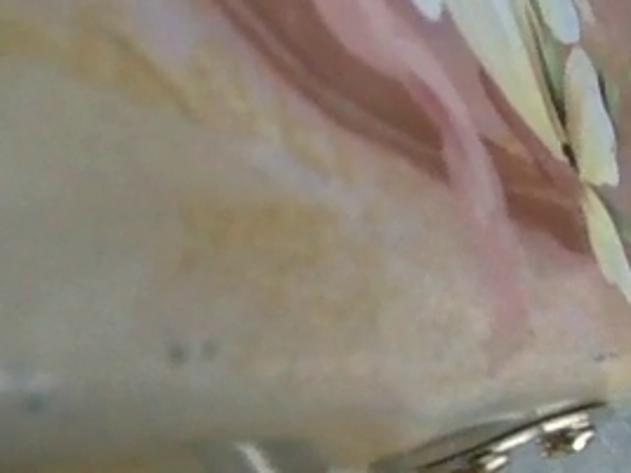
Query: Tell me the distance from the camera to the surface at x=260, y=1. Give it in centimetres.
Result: I'd say 5.0 cm.
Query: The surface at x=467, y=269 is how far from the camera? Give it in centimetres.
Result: It's about 5.8 cm away.
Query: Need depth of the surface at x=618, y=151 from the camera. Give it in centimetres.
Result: Maybe 8.6 cm.
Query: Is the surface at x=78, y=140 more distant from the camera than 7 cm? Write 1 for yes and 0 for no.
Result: 0
